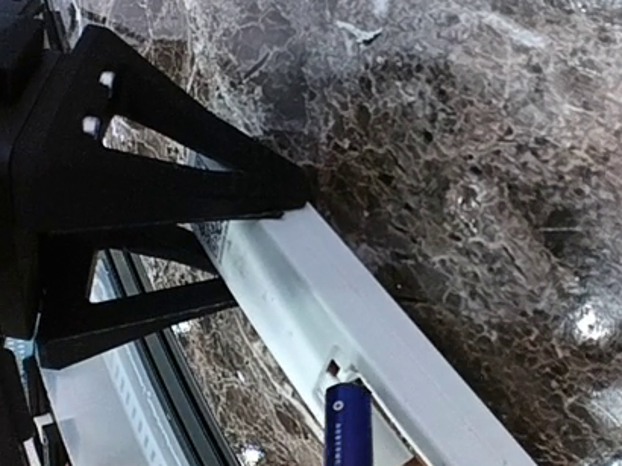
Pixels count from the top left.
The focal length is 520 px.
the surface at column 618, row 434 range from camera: 3.5 inches.
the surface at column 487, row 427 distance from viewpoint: 4.0 inches.
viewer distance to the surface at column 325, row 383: 5.0 inches.
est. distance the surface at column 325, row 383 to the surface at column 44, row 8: 20.9 inches.
